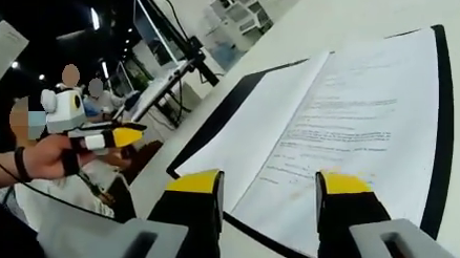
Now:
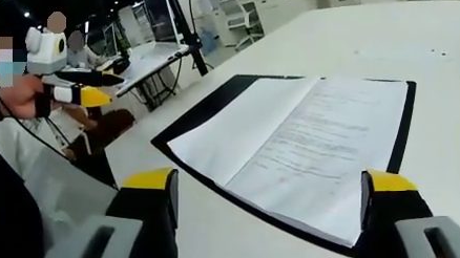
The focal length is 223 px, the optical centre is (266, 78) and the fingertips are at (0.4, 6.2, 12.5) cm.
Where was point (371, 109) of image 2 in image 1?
[394, 72]
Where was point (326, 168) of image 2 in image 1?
[348, 169]
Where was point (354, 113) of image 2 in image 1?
[374, 84]
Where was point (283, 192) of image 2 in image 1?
[296, 212]
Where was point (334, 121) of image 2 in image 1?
[352, 100]
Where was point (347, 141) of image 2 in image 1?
[371, 123]
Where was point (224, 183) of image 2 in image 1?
[230, 208]
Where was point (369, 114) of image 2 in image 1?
[393, 80]
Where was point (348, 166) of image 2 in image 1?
[377, 161]
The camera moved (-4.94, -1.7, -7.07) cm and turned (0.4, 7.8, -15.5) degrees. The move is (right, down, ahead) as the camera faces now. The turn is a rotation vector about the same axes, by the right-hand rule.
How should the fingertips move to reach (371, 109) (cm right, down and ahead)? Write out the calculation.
In image 1: (394, 72)
Lens distortion: too large to triangulate
Depth ≈ 32.2 cm
Right of the camera ≈ 16.6 cm
Down from the camera ≈ 5.0 cm
Offset = (right, down, depth) - fingertips = (16.6, 5.0, 32.2) - (0.4, 6.2, 12.5) = (16.2, -1.2, 19.7) cm
Between the fingers? no
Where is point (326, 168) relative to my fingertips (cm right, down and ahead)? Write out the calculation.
In image 1: (348, 169)
Lens distortion: large, but it has little effect on this depth
Without the rotation = (348, 169) rotated by (-0.4, -7.8, 15.5) degrees = (289, 182)
Shift in x = 289 - 326 = -37 px
Pixels from centre = 289 - 266 = 23 px
Depth = (focal length · move right - pixels from centre · move ahead) / shift = (223 · (-4.94) - 23 · (-7.07)) / (-37) = (-1101.62 - (-162.61)) / (-37) = -939.01 / (-37) = 25.4 cm
Right of the camera ≈ 7.4 cm
Down from the camera ≈ 11.2 cm
Offset = (right, down, depth) - fingertips = (7.4, 11.2, 25.4) - (0.4, 6.2, 12.5) = (7.0, 5.0, 12.9) cm
Between the fingers? no
